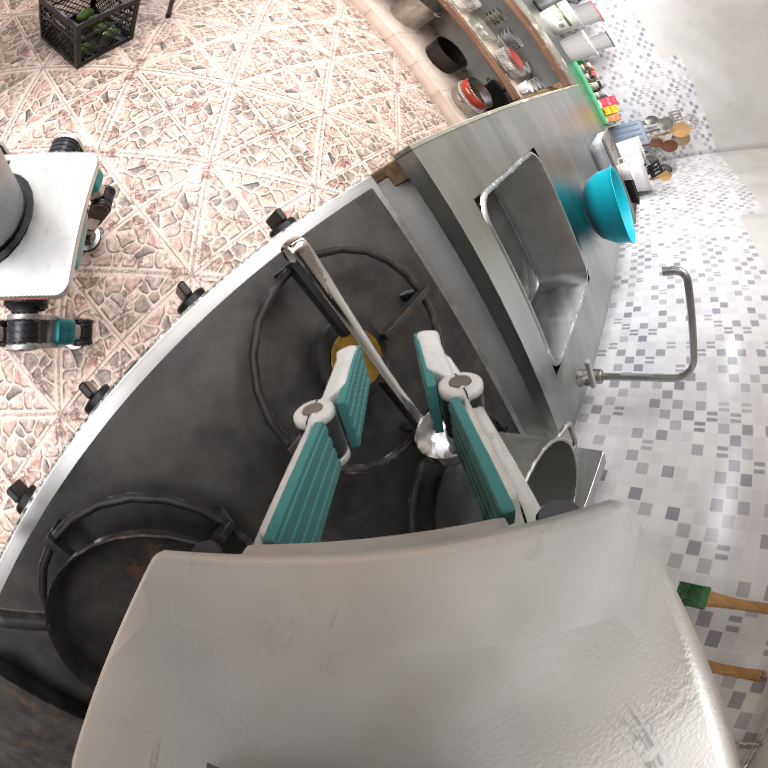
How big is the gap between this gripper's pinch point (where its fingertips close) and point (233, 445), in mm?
239

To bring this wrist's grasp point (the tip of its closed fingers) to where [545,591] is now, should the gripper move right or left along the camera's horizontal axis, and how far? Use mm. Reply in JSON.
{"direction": "right", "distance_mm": 18}

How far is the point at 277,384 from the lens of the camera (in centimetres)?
36.4

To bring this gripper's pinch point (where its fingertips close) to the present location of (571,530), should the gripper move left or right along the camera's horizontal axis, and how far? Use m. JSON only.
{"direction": "right", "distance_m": 0.025}

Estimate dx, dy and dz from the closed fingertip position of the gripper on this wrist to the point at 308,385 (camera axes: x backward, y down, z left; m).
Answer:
(-0.215, 0.007, 0.090)

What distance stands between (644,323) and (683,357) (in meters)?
0.198

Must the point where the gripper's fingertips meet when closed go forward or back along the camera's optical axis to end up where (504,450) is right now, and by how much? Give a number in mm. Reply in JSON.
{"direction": "back", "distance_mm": 74}

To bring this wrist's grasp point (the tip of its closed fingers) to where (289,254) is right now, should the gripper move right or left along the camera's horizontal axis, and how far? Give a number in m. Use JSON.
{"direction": "left", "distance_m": 0.096}

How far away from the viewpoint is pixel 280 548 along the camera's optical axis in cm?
6.2

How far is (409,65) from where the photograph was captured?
157.6 cm

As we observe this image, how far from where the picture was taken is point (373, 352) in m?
0.369

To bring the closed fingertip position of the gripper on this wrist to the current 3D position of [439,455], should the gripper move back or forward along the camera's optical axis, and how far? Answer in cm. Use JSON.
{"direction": "forward", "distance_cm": 24.3}

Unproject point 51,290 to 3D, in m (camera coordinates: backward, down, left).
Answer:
(-0.385, -0.164, 0.584)

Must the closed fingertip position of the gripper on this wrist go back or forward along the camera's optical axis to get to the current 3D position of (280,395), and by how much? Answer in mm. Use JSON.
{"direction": "forward", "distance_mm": 194}

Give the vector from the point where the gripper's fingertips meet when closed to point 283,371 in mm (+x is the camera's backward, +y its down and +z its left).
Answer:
(-196, -9, 115)

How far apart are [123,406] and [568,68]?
2.300 metres

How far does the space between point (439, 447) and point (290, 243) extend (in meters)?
0.294

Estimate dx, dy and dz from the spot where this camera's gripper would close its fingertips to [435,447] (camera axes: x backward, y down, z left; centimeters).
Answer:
(-25.3, 8.5, -6.1)

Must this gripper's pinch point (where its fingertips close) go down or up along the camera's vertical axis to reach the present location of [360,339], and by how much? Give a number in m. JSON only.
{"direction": "up", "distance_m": 0.041}

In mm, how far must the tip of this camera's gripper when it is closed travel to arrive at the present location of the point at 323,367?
215
